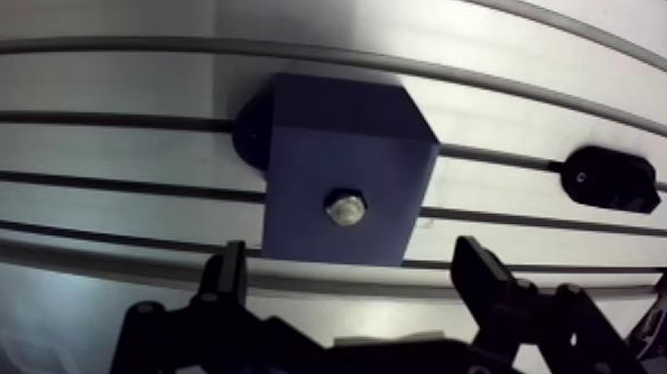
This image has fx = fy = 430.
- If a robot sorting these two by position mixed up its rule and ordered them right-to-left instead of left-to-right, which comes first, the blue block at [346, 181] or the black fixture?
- The black fixture.
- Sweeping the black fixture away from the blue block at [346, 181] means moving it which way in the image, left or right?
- Right.
